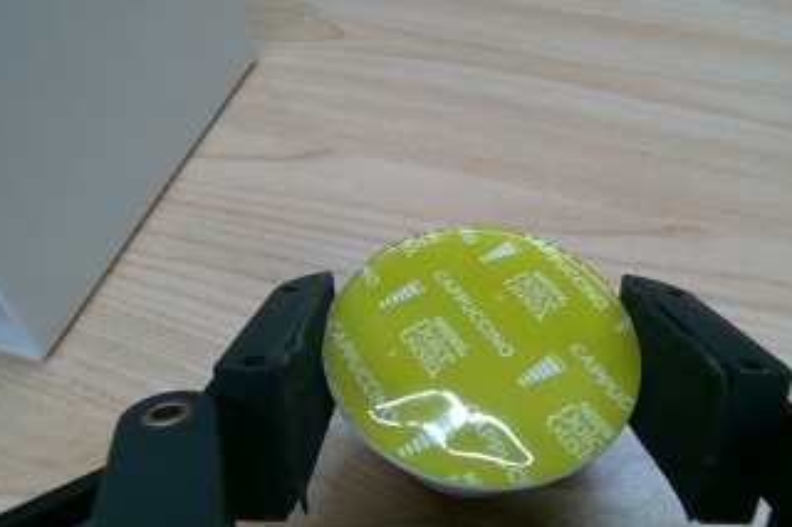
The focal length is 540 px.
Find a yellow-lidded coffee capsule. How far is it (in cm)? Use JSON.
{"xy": [481, 355], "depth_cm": 7.7}
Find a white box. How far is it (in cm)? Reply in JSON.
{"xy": [70, 92], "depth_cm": 12.1}
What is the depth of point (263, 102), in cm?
18.2
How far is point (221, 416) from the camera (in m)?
0.07
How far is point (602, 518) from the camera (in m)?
0.11
